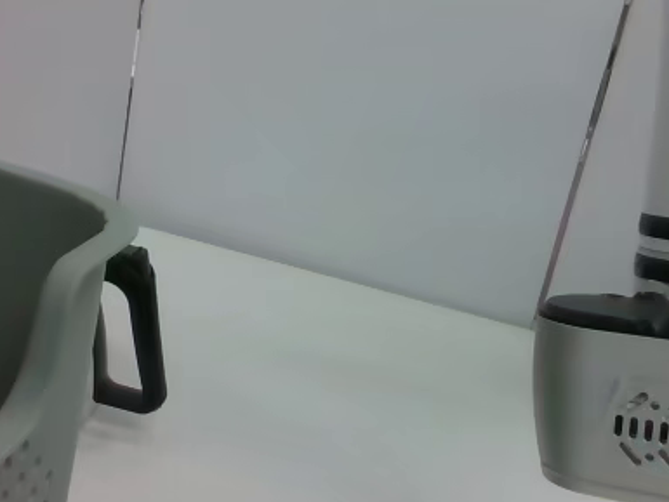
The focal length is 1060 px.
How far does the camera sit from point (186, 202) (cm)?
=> Roughly 92.4 centimeters.
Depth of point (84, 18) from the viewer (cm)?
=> Roughly 78.7 centimeters.
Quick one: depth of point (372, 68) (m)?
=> It's about 0.866 meters away.
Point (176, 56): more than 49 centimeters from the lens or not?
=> Yep.
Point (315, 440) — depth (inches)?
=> It's 24.6 inches away.
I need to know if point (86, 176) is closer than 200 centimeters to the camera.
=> Yep.
